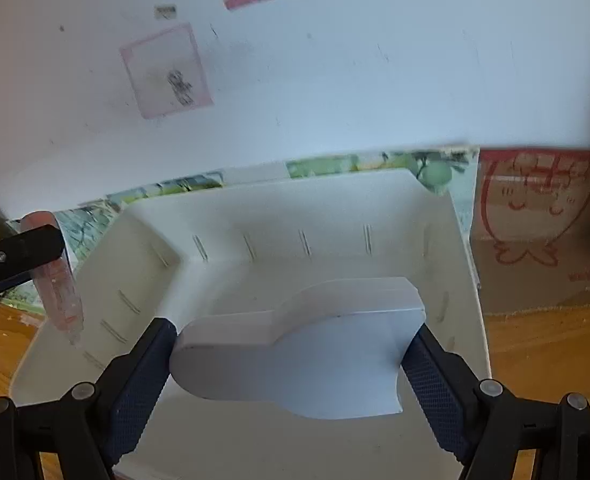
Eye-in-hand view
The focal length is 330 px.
Measure how far the spot at pixel (x=448, y=158) and the spot at pixel (x=125, y=92) are from each other. Report lengths in centimeters.
Answer:
27.7 cm
delta depth the spot at pixel (x=448, y=158) vs the flat grey bulb-shaped block at (x=310, y=362), in centimeters?
Answer:
13.3 cm
camera to the spot at pixel (x=481, y=246) distance pls
Report lengths in centimeters.
Answer:
27.8 cm
Next: the spot at pixel (x=212, y=183) or the spot at pixel (x=287, y=322), which is closer to the camera?
Answer:
The spot at pixel (x=287, y=322)
Please report the distance between the lens and the spot at pixel (x=155, y=91). Report lengths in centimeters.
Answer:
24.1 cm
Find the depth of the spot at pixel (x=64, y=25). Report lengths in centimeters.
Answer:
19.8 cm
From this vantage point, how far off is the spot at pixel (x=125, y=92), in centimeters?
Answer:
24.3 cm
